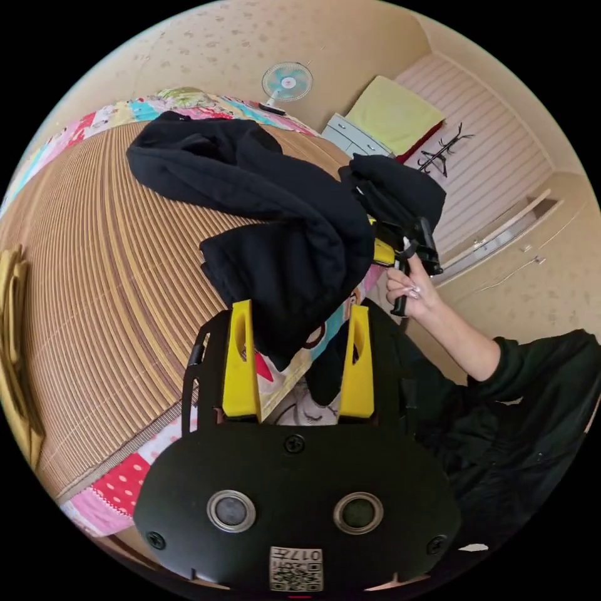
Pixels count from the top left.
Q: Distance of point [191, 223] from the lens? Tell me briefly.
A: Somewhere near 8.2 inches.
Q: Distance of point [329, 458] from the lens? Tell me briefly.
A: Somewhere near 1.7 inches.
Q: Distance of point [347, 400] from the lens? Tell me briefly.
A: Somewhere near 2.6 inches.
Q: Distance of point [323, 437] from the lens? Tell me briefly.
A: Somewhere near 1.9 inches.
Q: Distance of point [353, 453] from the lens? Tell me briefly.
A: Somewhere near 1.7 inches.
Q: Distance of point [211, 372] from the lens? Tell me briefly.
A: Somewhere near 2.9 inches.
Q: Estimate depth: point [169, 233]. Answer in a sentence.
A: The depth is 7.4 inches.
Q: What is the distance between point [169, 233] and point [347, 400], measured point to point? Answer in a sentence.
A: It comes to 10.6 inches.
